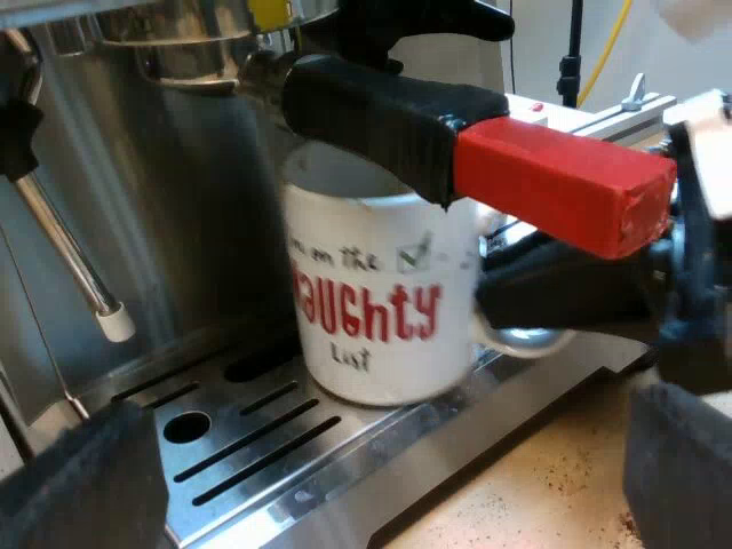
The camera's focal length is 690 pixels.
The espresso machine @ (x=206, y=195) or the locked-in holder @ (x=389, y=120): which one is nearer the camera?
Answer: locked-in holder
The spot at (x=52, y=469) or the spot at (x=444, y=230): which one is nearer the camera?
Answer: spot at (x=52, y=469)
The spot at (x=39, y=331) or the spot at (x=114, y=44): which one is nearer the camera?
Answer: spot at (x=114, y=44)
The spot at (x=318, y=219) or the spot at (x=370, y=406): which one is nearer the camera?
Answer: spot at (x=318, y=219)
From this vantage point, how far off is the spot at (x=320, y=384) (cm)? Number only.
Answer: 30.2
